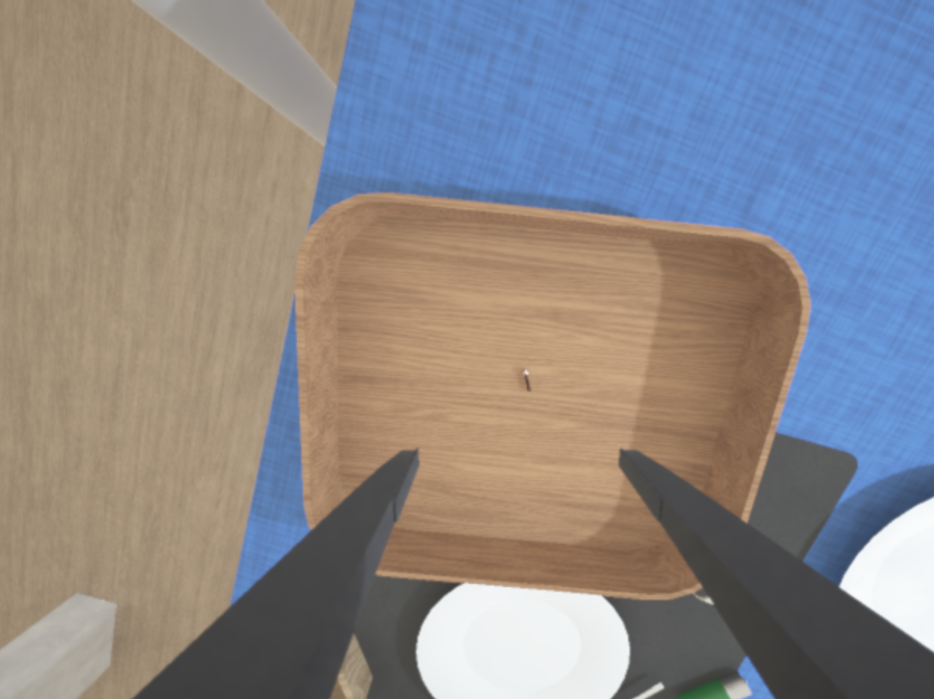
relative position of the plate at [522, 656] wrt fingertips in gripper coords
20 mm right / 292 mm down / 161 mm forward
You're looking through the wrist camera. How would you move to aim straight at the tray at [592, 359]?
68 mm right / 1 mm up
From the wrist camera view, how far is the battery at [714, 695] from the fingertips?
about 409 mm
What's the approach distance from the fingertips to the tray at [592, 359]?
about 157 mm
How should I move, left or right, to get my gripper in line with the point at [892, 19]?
right
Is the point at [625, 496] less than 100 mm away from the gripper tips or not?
no
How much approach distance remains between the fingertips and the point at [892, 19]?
about 153 mm
